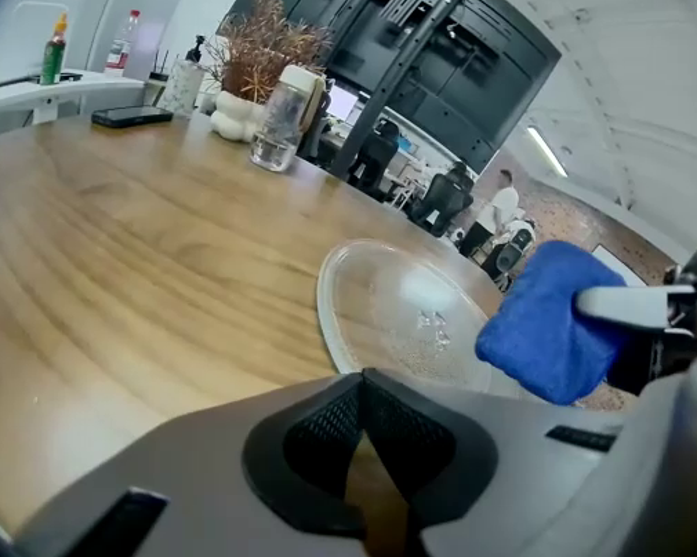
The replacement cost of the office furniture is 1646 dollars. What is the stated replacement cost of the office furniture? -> 1646 dollars
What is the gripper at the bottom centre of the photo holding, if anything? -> Nothing; it appears empty
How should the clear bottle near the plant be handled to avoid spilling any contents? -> Grip it firmly and keep it upright
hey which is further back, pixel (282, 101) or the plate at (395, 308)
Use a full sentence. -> Between pixel (282, 101) and the plate at (395, 308), the one lying at greater depth is pixel (282, 101).
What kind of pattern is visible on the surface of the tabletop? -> Curved wood grain
